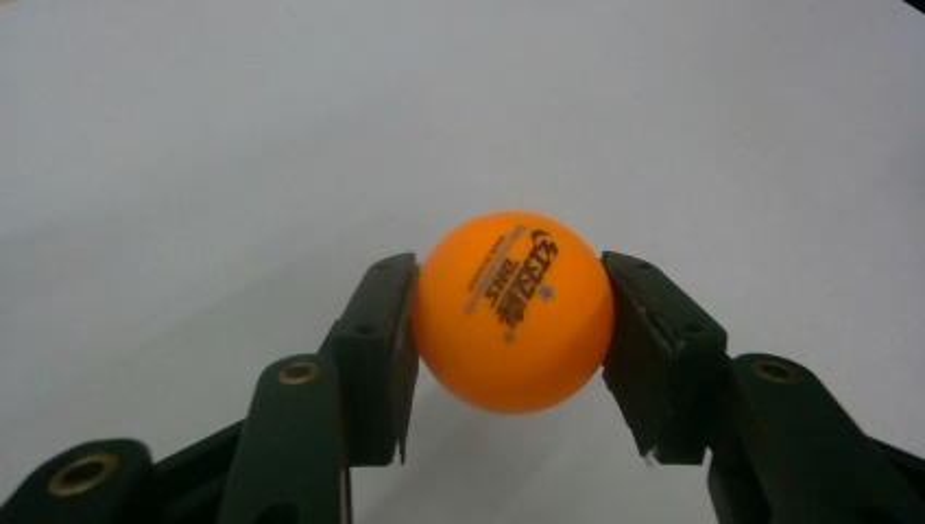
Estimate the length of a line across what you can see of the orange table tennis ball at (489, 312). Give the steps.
Physical size ≈ 3.6 cm
Endpoints: (413, 312), (614, 312)
Apparent size = 614 - 413 = 201 px
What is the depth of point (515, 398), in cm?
8.2
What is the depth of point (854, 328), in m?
0.195
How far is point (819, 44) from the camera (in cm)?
30.3
